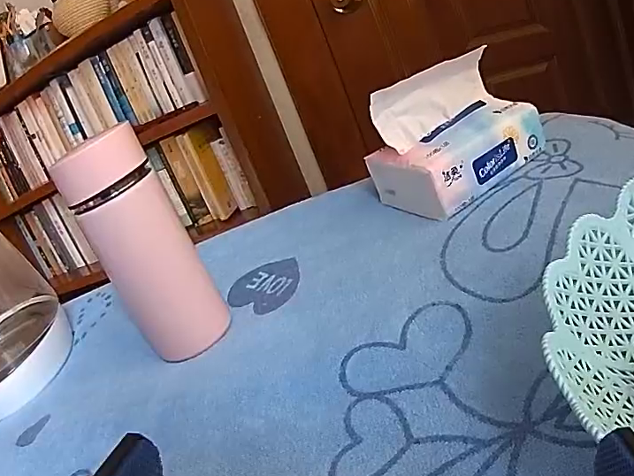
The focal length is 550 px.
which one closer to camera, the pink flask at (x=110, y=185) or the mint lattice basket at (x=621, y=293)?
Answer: the mint lattice basket
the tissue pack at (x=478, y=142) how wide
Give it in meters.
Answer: 0.144 m
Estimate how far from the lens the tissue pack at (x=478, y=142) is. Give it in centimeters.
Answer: 40.7 cm
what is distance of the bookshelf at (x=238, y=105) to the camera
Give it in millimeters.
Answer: 1046 mm
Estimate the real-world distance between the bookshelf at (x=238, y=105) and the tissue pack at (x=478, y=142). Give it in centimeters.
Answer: 77.7 cm
